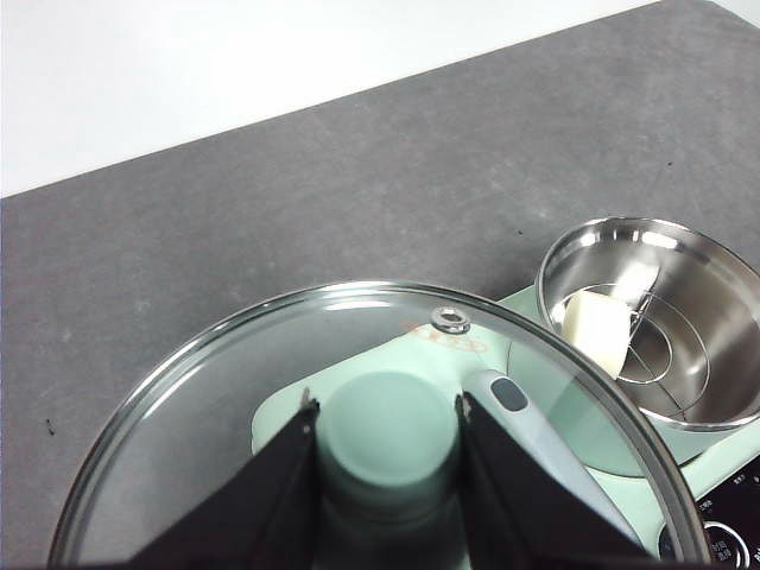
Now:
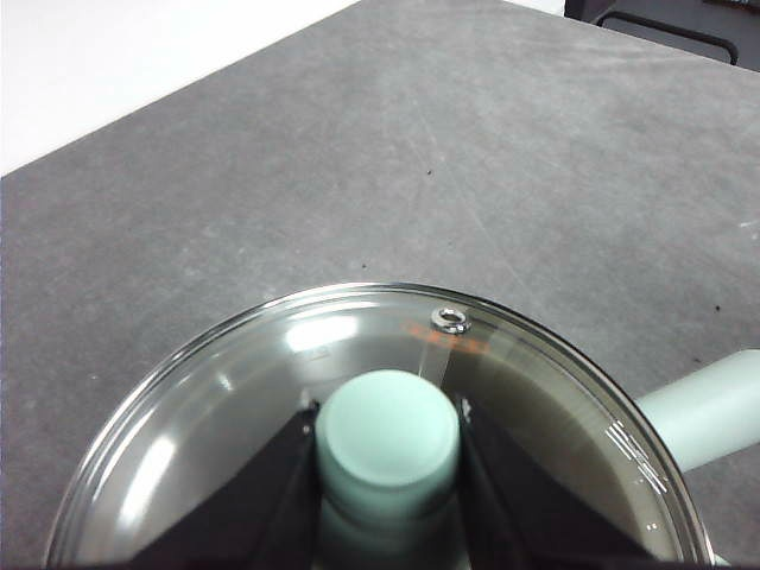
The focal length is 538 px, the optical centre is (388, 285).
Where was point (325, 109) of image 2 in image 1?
[600, 94]
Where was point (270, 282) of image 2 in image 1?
[544, 205]
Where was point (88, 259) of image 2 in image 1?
[433, 157]
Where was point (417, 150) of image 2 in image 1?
[664, 144]
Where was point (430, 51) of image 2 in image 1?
[693, 66]
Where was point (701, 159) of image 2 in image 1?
out of view
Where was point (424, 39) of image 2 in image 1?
[690, 54]
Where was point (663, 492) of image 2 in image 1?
moved
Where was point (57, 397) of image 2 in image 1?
[418, 232]
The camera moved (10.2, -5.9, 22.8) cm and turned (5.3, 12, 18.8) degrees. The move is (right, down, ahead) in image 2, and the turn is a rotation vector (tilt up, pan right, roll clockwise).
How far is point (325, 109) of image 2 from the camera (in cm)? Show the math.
In image 1: (600, 94)
Lens distortion: small
Without the rotation = (600, 94) rotated by (-5.3, -12, -18.8) degrees = (417, 119)
Disparity in x = 417 - 325 = 92 px
Pixels from centre = 417 - 388 = 29 px
Depth = (focal length * move right - pixels from centre * move ahead) / disparity = (538 * 10.2 - 29 * 22.8) / 92 = (5487.6 - 661.2) / 92 = 4826.4 / 92 = 52.5 cm
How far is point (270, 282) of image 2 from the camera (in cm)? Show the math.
In image 1: (544, 205)
Lens distortion: small
Without the rotation = (544, 205) rotated by (-5.3, -12, -18.8) degrees = (404, 230)
Disparity in x = 404 - 270 = 134 px
Pixels from centre = 404 - 388 = 16 px
Depth = (focal length * move right - pixels from centre * move ahead) / disparity = (538 * 10.2 - 16 * 22.8) / 134 = (5487.6 - 364.8) / 134 = 5122.8 / 134 = 38.2 cm
